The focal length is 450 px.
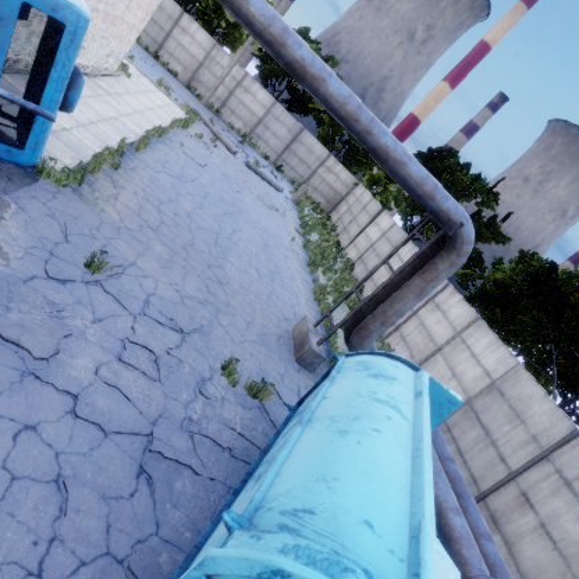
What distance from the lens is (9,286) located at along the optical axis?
19.9 ft

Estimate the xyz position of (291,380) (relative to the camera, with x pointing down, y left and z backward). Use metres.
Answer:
(2.18, -0.02, -10.55)

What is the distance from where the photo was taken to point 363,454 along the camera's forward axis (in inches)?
176

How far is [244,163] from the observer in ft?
89.7

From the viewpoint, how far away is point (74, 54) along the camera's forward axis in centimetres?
702

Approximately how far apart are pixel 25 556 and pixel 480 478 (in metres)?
11.3

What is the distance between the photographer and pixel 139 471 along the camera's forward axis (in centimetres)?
552

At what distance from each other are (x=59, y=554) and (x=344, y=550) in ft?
9.53

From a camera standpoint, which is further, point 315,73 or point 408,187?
point 408,187

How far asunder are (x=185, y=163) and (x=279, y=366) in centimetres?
1063

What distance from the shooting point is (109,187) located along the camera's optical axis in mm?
10957

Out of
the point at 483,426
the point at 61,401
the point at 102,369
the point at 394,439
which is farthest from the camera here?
the point at 483,426

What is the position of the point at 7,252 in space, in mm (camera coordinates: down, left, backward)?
(-564, 4342, -6619)

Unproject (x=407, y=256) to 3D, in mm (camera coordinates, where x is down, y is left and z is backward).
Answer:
(-1591, -5749, -22463)

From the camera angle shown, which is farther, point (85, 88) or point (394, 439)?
point (85, 88)

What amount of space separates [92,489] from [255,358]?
5.25m

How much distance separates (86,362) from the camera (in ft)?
20.3

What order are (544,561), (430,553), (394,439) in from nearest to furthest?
(430,553)
(394,439)
(544,561)

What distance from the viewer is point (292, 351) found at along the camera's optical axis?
1187 centimetres

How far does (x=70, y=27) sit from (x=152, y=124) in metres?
12.2

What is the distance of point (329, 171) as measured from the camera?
36.6 m

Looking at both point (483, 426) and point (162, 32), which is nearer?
point (483, 426)

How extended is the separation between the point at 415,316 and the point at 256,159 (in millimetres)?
17191
